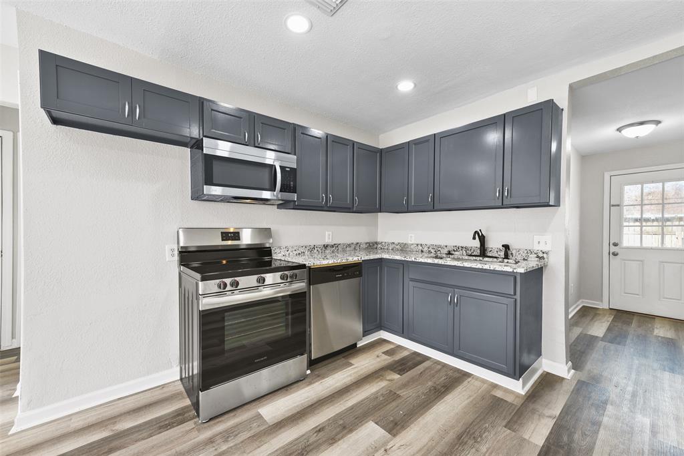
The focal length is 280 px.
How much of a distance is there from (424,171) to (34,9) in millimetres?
3232

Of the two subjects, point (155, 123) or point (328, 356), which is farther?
point (328, 356)

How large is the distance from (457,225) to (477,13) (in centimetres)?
198

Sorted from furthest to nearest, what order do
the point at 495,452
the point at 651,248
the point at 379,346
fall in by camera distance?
the point at 651,248 > the point at 379,346 > the point at 495,452

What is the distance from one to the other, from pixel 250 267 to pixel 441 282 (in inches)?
68.0

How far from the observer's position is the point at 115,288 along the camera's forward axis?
2.09 metres

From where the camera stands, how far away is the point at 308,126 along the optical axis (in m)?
3.19

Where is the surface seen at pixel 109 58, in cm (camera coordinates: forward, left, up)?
(204, 169, 123)

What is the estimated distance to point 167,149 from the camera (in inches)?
91.1

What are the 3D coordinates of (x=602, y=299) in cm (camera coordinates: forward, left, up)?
(446, -414, -114)

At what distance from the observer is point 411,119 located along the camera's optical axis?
3459mm

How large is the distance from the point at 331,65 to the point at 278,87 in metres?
0.64

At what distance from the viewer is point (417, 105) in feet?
9.98

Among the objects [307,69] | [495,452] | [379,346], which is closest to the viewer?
[495,452]

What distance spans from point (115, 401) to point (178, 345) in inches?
19.8

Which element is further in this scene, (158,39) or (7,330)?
(7,330)

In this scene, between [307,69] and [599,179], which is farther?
[599,179]

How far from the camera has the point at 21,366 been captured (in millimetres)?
1767

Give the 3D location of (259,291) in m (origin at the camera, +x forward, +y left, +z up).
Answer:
(2.06, 0.61, -0.47)

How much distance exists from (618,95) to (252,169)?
3.57 meters

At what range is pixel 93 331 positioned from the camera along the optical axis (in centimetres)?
201

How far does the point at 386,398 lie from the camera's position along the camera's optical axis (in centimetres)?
211

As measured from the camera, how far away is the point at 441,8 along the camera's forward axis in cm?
169
